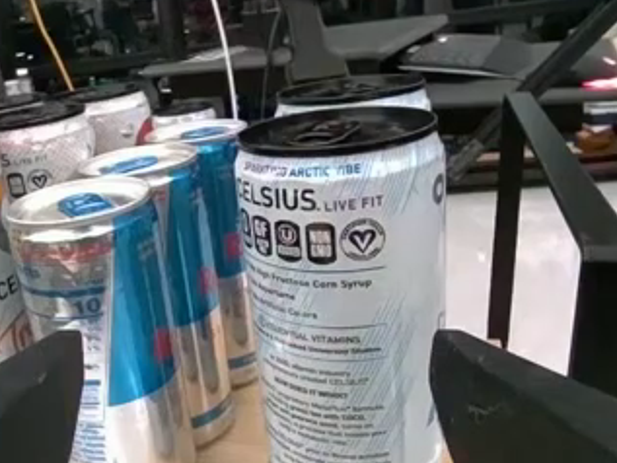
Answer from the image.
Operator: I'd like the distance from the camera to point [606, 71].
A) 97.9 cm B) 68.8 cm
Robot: A
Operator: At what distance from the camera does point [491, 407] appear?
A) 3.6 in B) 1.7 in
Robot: A
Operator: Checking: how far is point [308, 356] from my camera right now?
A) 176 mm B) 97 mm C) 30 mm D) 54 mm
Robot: A
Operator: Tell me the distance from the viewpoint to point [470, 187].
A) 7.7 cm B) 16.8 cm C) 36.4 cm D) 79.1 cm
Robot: D
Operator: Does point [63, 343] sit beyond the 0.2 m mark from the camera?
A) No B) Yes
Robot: A
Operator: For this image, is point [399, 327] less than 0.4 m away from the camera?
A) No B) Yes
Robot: B
